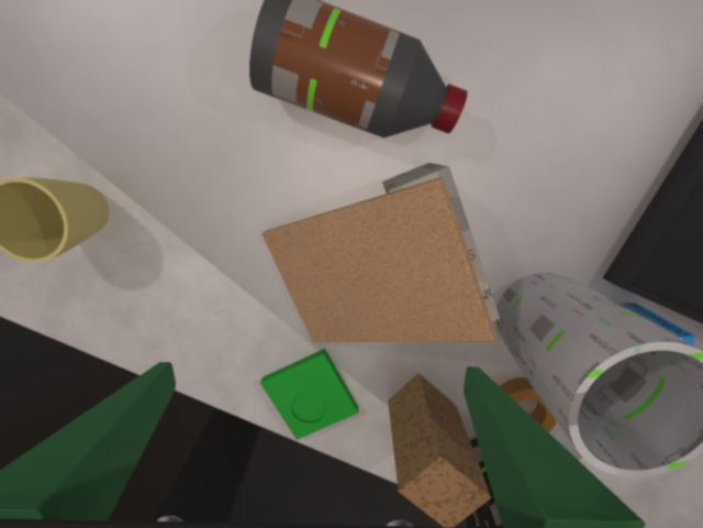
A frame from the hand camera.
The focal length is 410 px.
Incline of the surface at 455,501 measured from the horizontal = 0°
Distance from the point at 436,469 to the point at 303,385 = 6 inches
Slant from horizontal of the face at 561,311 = 89°
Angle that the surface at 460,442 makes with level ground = 90°
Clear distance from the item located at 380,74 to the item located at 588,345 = 5 inches
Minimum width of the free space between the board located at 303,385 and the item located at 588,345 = 6 inches
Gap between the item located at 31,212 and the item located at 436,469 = 11 inches
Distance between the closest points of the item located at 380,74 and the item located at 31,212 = 6 inches
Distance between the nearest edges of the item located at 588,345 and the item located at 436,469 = 3 inches
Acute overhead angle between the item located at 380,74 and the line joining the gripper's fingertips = 19°
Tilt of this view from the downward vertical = 16°
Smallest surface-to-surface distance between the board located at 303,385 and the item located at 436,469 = 1 inch
